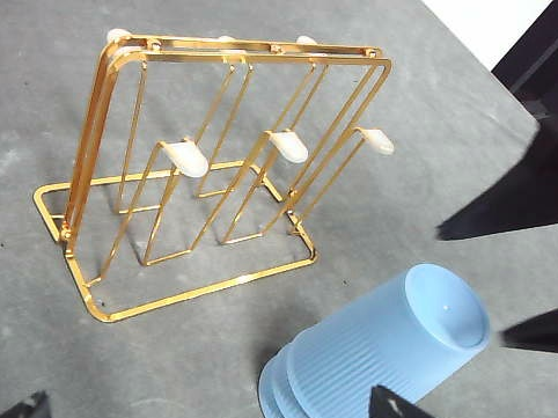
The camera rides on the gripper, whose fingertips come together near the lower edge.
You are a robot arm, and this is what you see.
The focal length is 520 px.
1. Left/right offset of the blue cup at <409, 332> with respect to the end effector (centimetres)?
right: 9.7 centimetres
2. How far across, left or right, is the gold rack at <126, 46> from the jaws (centimetres)?
left: 4.6 centimetres
3. How far above or below the gripper's pointing line does the gold rack at <126, 46> sit in the in-hand camera (centimetres)?
up: 8.8 centimetres
4. From the tips of the fingers, how far forward along the approach axis is the blue cup at <409, 332> (centimetres)?
around 13.1 centimetres
